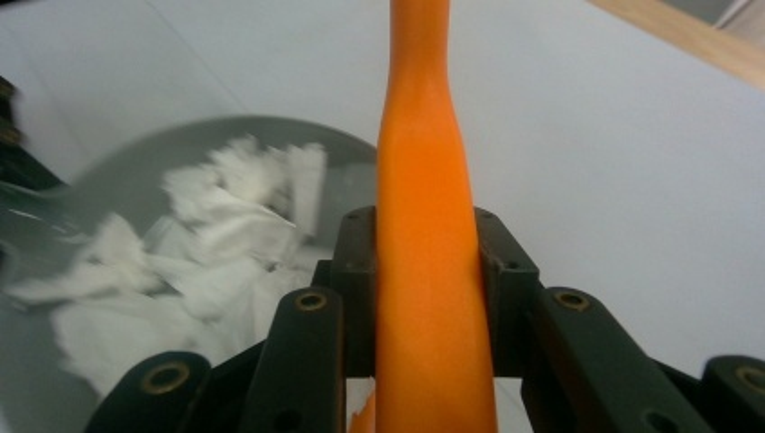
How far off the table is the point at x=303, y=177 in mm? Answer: 0 mm
